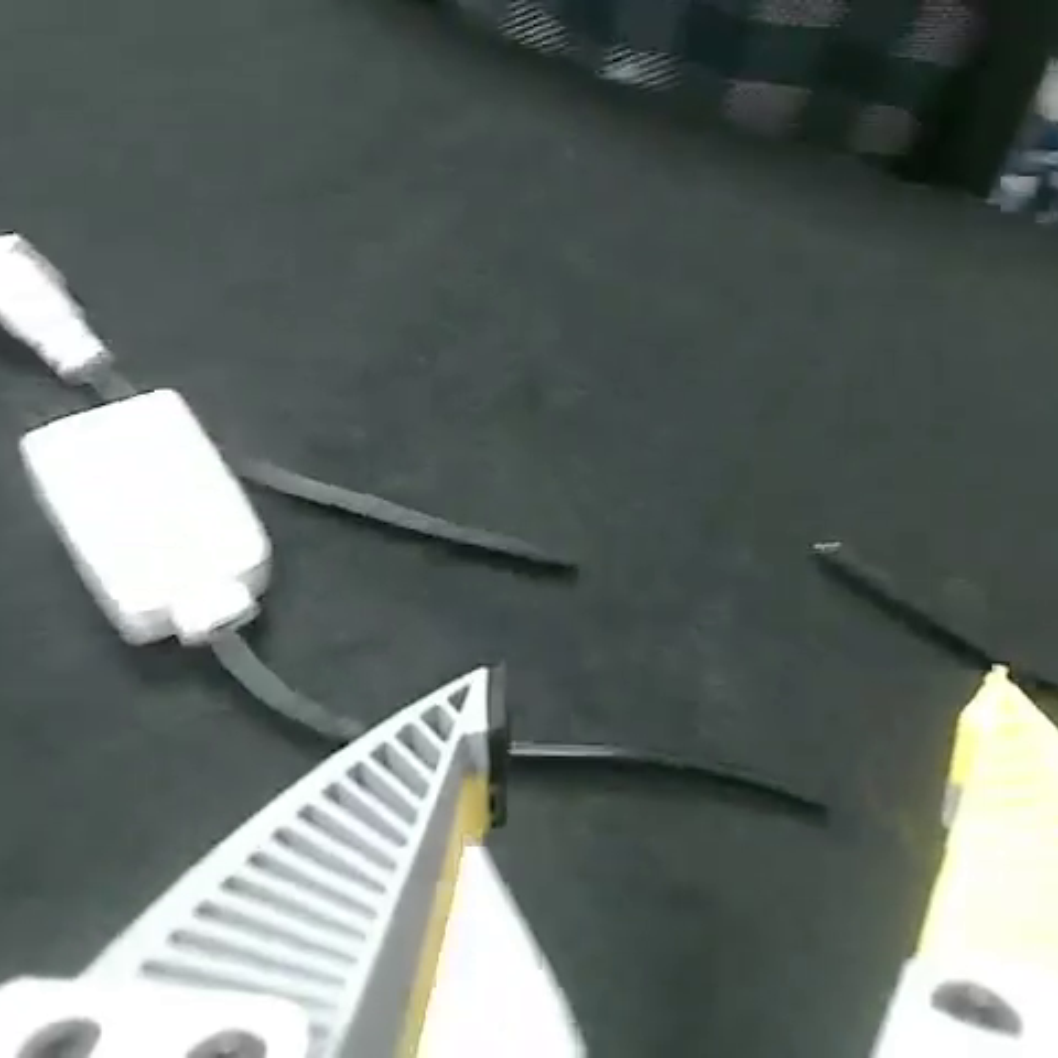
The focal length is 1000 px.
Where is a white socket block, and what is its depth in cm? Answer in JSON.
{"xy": [139, 516], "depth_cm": 19.7}
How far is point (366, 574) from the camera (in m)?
0.214
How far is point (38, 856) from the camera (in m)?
0.169
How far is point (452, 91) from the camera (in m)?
0.340
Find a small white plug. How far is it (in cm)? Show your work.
Position in the image: (18, 285)
Edge pixels: (8, 331), (58, 272)
Span in the image = √((58 - 8)² + (331 - 272)²) = 77 px
Physical span ≈ 1.9 cm
Depth = focal length · physical span / span in the image = 1000 · 1.9 / 77 = 24.7 cm
